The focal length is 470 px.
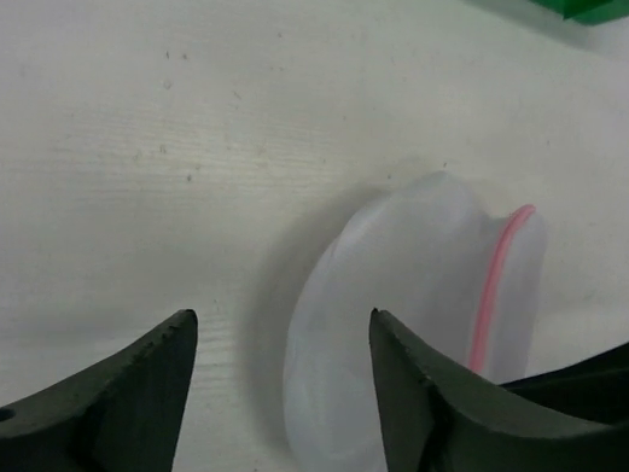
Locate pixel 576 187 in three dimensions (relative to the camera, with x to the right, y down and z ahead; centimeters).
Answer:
(20.3, -3.7, 36.2)

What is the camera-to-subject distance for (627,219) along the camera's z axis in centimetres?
39.4

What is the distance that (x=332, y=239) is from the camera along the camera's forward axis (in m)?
0.267

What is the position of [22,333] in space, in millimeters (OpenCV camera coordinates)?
(-126, 42, 201)

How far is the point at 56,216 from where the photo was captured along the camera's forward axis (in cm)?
20.5

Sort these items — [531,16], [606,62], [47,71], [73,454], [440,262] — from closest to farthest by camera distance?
[73,454]
[47,71]
[440,262]
[531,16]
[606,62]

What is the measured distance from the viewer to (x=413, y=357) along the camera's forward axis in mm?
102

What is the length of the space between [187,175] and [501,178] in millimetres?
214

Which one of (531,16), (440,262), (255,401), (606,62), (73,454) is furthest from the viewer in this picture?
(606,62)

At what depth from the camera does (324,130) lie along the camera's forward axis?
26.2 centimetres

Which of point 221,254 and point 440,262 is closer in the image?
point 221,254

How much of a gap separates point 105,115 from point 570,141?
12.76 inches

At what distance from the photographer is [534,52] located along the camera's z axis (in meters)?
0.335

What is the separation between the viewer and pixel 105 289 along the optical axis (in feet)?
0.707

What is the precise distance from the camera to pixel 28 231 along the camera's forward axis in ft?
0.659

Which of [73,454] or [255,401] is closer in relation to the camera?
[73,454]

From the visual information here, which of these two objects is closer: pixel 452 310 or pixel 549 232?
pixel 452 310

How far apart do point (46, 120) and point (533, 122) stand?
30.6cm

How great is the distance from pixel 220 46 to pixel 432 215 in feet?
0.527

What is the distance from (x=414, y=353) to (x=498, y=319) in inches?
9.36

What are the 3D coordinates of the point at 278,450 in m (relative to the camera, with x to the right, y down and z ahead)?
(-0.020, 0.119, 0.258)

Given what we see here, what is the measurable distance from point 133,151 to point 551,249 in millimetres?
298

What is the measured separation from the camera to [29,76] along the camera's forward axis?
0.650ft
